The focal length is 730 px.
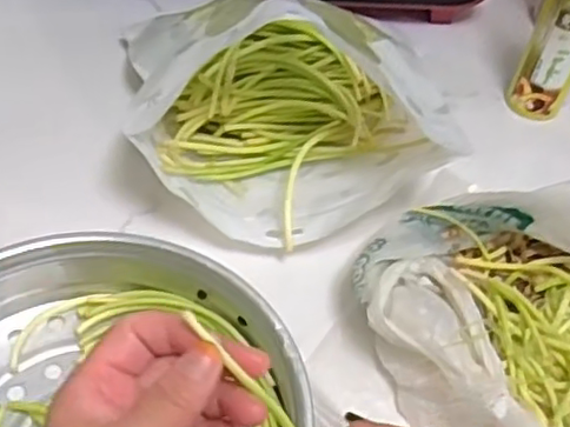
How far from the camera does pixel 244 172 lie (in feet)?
1.977

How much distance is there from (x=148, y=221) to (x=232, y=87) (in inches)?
5.03

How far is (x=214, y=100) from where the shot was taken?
587 millimetres

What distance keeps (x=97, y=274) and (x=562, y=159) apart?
47.0cm

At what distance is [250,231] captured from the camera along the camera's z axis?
54.3cm

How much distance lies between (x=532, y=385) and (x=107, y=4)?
0.594 metres

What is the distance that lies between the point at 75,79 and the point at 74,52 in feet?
0.102

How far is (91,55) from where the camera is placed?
86.5 centimetres

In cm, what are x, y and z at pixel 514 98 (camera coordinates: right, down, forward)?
(21.9, -11.0, 71.2)

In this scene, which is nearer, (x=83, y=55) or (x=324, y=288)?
(x=324, y=288)

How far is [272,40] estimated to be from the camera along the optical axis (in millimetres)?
608

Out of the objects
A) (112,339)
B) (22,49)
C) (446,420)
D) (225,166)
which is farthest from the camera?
(22,49)

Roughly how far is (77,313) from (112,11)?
0.425m

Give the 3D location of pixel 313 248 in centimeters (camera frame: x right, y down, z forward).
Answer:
(2.2, 2.8, 57.0)

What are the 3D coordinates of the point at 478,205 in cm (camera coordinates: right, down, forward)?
(14.3, -0.6, 54.4)

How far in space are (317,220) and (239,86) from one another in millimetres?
135

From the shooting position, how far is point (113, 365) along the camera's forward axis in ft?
0.961

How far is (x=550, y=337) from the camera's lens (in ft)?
1.569

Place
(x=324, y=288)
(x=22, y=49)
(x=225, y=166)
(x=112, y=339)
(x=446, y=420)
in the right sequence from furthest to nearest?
(x=22, y=49), (x=225, y=166), (x=324, y=288), (x=446, y=420), (x=112, y=339)

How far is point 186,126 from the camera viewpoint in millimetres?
587

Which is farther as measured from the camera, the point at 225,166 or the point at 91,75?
the point at 91,75

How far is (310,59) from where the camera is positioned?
617mm

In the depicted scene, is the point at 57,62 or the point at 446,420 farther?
the point at 57,62
